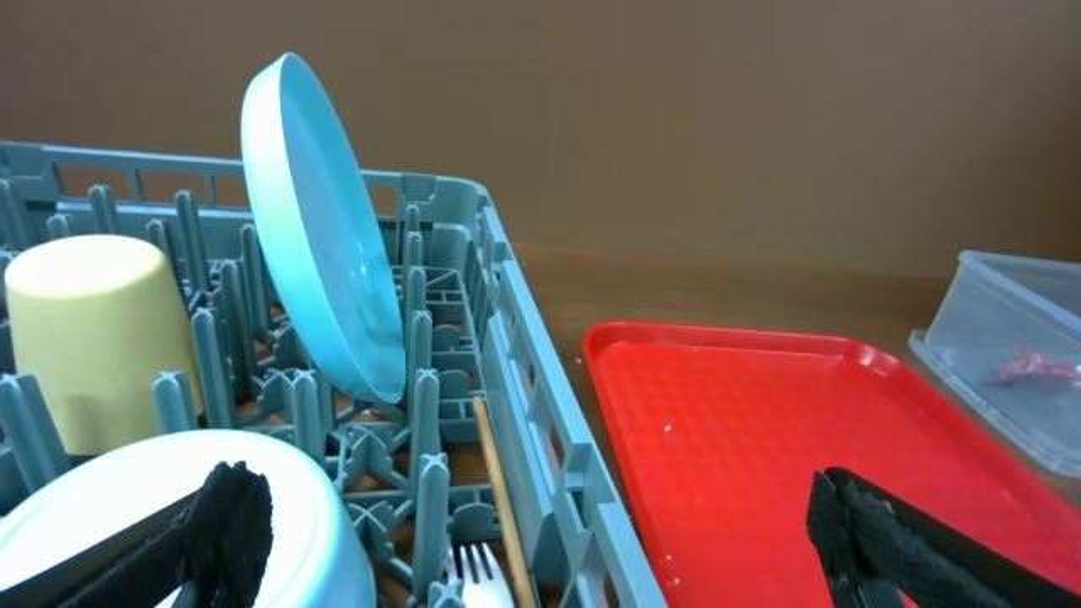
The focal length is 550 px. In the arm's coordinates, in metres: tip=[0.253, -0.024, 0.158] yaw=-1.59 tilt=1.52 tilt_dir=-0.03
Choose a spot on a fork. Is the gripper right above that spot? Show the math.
Fork: pixel (482, 566)
Where the gripper would land: below the picture
Error right in the picture ~ -0.003 m
Error up in the picture ~ 0.086 m
Picture right, in the arm's axes = (cos(yaw), sin(yaw)) = (cos(-1.59), sin(-1.59)) = (-0.019, -1.000)
Picture up, in the arm's axes = (-sin(yaw), cos(yaw)) = (1.000, -0.019)
Move = error right * picture right + error up * picture up = -0.003 * (-0.019, -1.000) + 0.086 * (1.000, -0.019) = (0.086, 0.001) m
Target = tip + move = (0.253, -0.024) + (0.086, 0.001) = (0.339, -0.023) m
Length of the move = sqrt(0.086**2 + 0.001**2) = 0.086 m
Lined up (within 0.02 m)? 0.086 >= 0.02, so no
